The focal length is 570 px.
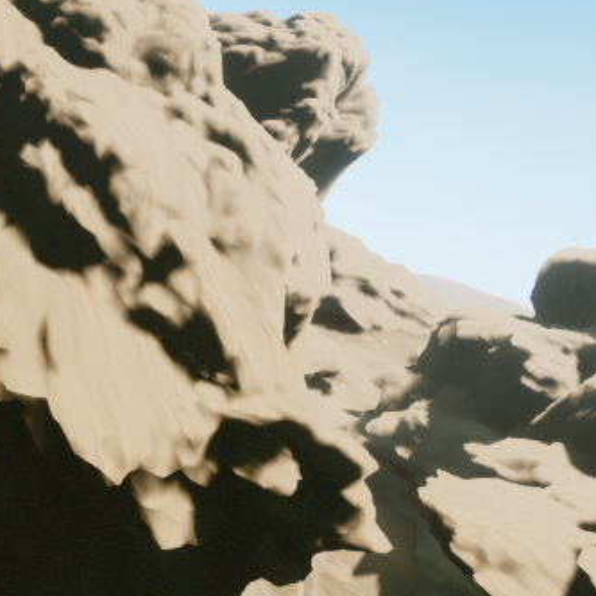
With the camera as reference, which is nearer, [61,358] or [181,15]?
[61,358]

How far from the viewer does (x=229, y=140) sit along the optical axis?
35.2 metres

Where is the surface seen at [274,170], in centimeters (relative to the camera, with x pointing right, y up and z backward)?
(-157, 822, -3549)

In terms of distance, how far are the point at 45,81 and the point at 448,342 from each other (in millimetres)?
63628

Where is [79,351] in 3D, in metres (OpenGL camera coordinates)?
(-9.14, -2.08, -23.85)

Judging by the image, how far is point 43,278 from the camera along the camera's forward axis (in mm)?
24829

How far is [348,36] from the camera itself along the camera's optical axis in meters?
60.3

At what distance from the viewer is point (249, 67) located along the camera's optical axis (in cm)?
5017

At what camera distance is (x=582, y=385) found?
6080 cm

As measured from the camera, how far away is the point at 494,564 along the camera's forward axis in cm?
3506

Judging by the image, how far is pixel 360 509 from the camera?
28.8 metres

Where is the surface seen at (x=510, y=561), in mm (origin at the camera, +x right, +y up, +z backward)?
(11539, -14051, -35244)

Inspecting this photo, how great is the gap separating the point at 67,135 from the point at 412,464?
50.4m

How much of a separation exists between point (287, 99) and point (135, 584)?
40999 millimetres

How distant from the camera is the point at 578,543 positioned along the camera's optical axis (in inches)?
1451

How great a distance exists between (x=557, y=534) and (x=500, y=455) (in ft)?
61.1

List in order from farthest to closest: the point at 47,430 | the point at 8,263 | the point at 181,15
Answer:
the point at 181,15, the point at 8,263, the point at 47,430

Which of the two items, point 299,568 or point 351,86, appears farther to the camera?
point 351,86

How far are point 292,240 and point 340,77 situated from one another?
1325 inches

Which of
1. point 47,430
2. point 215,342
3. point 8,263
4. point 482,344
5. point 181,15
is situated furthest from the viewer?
point 482,344

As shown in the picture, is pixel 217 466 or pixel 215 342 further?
pixel 215 342

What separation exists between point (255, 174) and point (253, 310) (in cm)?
941

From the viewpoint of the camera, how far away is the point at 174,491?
2449 centimetres
